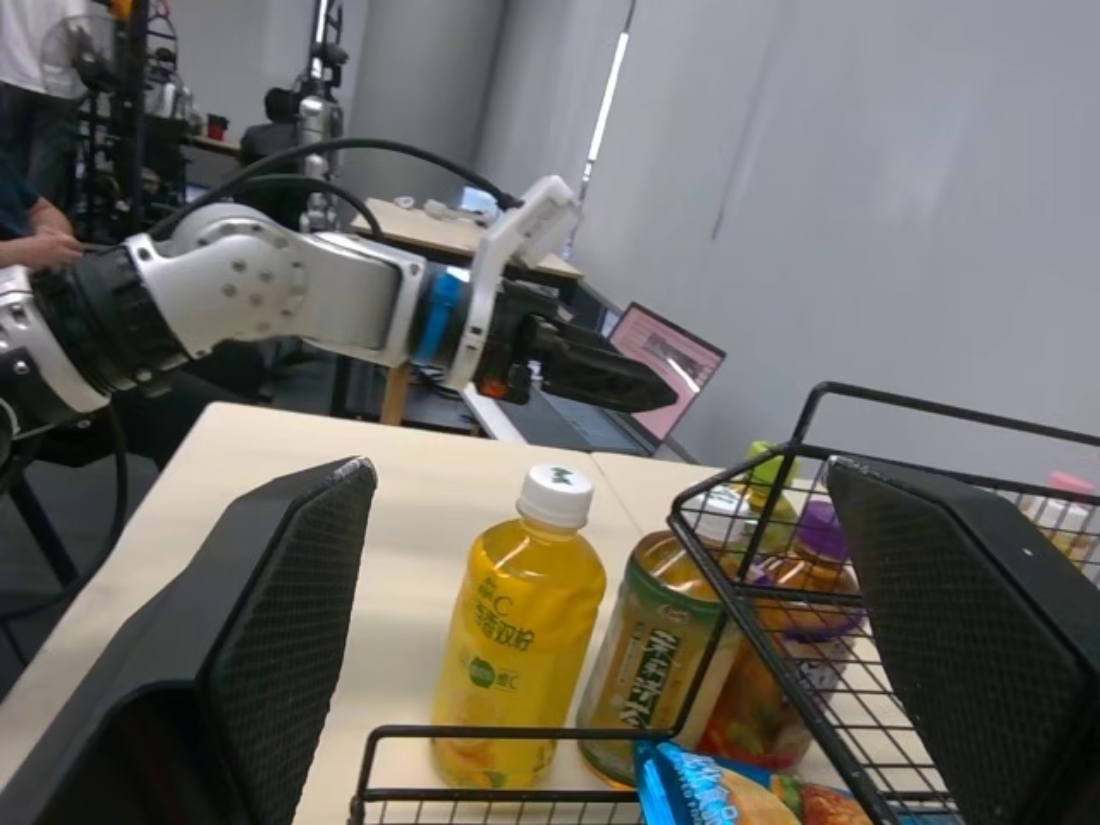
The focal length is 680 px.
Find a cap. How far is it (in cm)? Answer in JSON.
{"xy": [556, 497], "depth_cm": 28.5}
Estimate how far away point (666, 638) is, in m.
0.317
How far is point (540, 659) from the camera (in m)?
0.296
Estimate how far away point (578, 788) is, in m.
0.331
